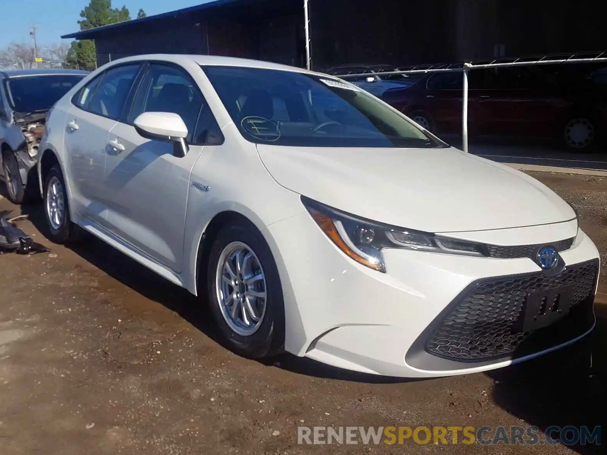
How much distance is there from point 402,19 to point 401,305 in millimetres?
17452

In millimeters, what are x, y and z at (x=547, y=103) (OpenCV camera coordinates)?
(4231, -2158, 10588)

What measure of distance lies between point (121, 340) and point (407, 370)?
5.55 feet

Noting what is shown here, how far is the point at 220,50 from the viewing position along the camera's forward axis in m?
23.6

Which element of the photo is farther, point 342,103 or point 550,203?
point 342,103

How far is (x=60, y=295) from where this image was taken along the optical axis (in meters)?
4.17

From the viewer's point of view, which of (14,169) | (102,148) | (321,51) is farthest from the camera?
(321,51)

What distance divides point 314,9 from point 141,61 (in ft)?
46.6

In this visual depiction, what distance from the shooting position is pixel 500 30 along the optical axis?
18.1 meters

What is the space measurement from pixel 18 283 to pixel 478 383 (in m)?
3.26

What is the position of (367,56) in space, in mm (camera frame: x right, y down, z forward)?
(1967, -5241, 18691)

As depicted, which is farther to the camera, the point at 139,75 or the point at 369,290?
the point at 139,75

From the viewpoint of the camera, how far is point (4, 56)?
65.8 m

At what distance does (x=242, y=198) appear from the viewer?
3.02m

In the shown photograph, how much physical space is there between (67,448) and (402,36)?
59.6ft

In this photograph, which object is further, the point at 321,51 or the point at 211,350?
the point at 321,51

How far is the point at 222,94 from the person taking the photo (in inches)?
141

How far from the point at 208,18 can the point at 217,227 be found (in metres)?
21.3

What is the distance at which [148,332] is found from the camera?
3.60 m

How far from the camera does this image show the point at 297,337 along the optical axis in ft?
9.20

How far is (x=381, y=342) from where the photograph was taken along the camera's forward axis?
8.62 ft

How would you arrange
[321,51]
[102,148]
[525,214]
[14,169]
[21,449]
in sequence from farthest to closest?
[321,51] → [14,169] → [102,148] → [525,214] → [21,449]

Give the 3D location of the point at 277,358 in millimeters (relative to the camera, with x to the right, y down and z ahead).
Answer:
(-140, 701, 3259)
